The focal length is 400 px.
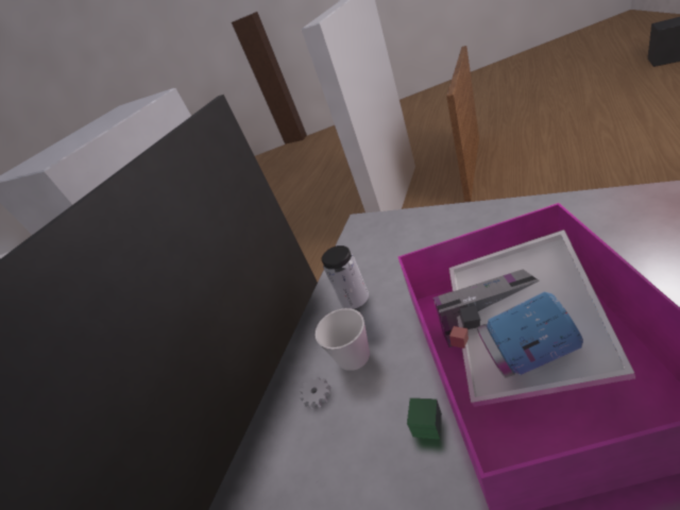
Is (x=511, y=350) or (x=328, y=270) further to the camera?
(x=328, y=270)

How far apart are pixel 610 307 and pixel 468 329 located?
0.776ft

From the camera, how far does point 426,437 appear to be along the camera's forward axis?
587 mm

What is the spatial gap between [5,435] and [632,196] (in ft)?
3.890

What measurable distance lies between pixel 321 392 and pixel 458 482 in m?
0.260

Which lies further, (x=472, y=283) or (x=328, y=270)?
(x=328, y=270)

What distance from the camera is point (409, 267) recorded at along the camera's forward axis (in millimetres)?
755

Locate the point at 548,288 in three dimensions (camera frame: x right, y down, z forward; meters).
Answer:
(0.318, 0.051, 0.609)

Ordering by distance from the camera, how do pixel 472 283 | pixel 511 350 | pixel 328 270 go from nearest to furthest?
pixel 511 350 → pixel 472 283 → pixel 328 270

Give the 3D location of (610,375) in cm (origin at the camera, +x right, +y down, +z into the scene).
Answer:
(32.4, 14.5, 47.9)

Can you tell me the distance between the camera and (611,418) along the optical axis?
52.7 centimetres

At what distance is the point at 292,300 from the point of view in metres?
1.269

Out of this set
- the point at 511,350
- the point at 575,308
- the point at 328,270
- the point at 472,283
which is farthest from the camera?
the point at 328,270

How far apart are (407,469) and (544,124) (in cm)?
252.5

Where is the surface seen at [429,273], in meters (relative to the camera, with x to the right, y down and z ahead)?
(0.173, 0.036, 0.769)

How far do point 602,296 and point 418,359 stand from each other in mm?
321

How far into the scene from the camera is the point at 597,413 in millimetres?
537

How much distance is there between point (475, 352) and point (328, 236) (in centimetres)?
176.5

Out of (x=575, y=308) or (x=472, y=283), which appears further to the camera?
(x=472, y=283)

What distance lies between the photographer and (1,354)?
22.69 inches

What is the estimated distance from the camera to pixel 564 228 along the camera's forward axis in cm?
71.3

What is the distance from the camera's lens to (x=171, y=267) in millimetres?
853

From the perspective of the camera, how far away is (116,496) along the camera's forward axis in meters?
0.719
